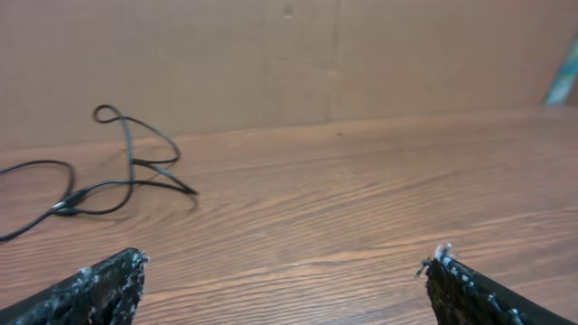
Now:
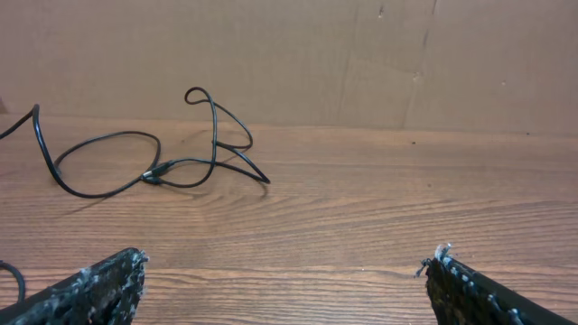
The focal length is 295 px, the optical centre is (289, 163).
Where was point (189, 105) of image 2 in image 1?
[101, 124]
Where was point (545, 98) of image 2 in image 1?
[446, 80]
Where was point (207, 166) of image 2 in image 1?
[126, 187]
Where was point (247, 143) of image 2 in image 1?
[174, 156]
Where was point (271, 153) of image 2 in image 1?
[199, 164]
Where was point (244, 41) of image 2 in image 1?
[155, 51]
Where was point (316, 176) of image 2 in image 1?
[247, 180]
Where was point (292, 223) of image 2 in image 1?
[223, 231]
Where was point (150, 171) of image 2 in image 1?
[62, 202]
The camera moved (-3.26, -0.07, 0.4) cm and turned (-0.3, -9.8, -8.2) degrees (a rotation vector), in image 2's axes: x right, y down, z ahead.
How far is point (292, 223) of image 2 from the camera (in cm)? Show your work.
Same point in image 1: (223, 231)
Lens distortion: small
Without the rotation = (223, 231) rotated by (0.3, 9.8, 8.2) degrees = (266, 221)
Shift in x = 266 - 292 = -26 px
Pixels from centre = 266 - 289 = -23 px
Depth = (focal length * move right - pixels from centre * move ahead) / shift = (295 * (-3.26) - (-23) * 0.4) / (-26) = (-961.7 - (-9.2)) / (-26) = -952.5 / (-26) = 36.6 cm
